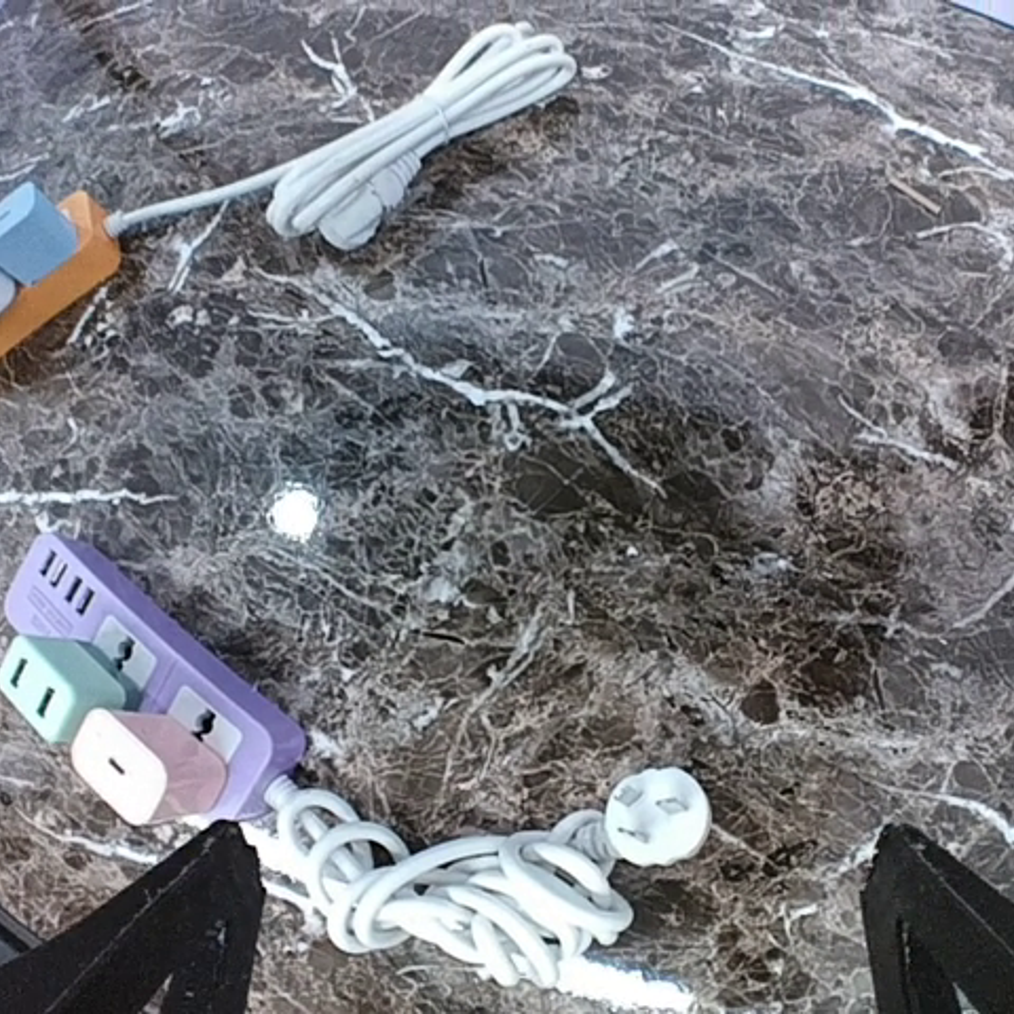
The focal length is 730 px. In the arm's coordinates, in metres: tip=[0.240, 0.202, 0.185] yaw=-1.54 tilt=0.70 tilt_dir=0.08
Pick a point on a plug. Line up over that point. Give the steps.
Plug: at (658, 814)
Spot straight below the gripper: (588, 764)
Offset right in the picture ≈ 0.023 m
Offset up in the picture ≈ -0.013 m
Picture right, in the arm's axes = (cos(yaw), sin(yaw)) = (cos(-1.54), sin(-1.54)) = (0.031, -1.000)
Picture up, in the arm's axes = (-sin(yaw), cos(yaw)) = (1.000, 0.031)
Move = offset right * picture right + offset up * picture up = 0.023 * (0.031, -1.000) + (-0.013) * (1.000, 0.031) = (-0.012, -0.023) m
Goal = tip + move = (0.240, 0.202) + (-0.012, -0.023) = (0.228, 0.179) m
Distance to move = sqrt((-0.012)^2 + (-0.023)^2) = 0.026 m
Already lined up (within 0.02 m)? 0.026 >= 0.02, so no
